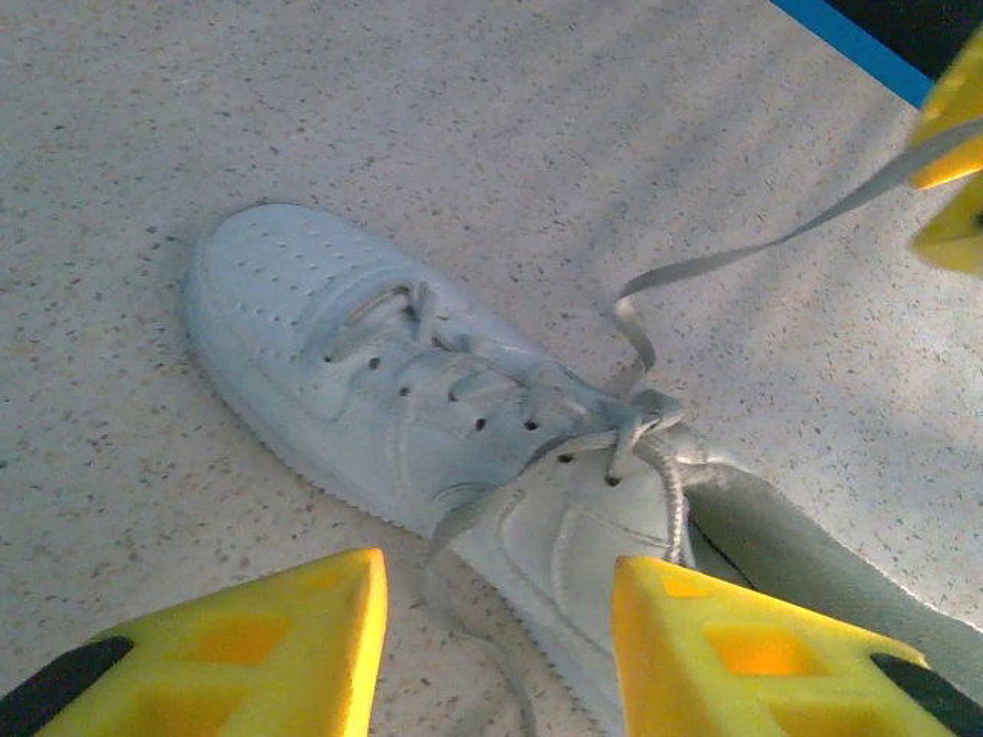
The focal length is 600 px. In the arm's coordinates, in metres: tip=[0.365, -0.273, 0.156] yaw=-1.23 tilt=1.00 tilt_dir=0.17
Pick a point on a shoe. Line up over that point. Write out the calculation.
Shoe: at (370, 372)
Spot straight below the gripper: (396, 646)
Offset right in the image ≈ -0.023 m
Offset up in the image ≈ 0.071 m
Image right, in the arm's axes = (cos(yaw), sin(yaw)) = (cos(-1.23), sin(-1.23)) = (0.334, -0.942)
Image up, in the arm's axes = (-sin(yaw), cos(yaw)) = (0.942, 0.334)
Move = offset right × image right + offset up × image up = -0.023 × (0.334, -0.942) + 0.071 × (0.942, 0.334) = (0.059, 0.045) m
Goal = tip + move = (0.365, -0.273) + (0.059, 0.045) = (0.424, -0.228) m
Length of the move = √(0.059² + 0.045²) = 0.074 m
Lined up before moving (within 0.02 m)? 0.074 ≥ 0.02, so no
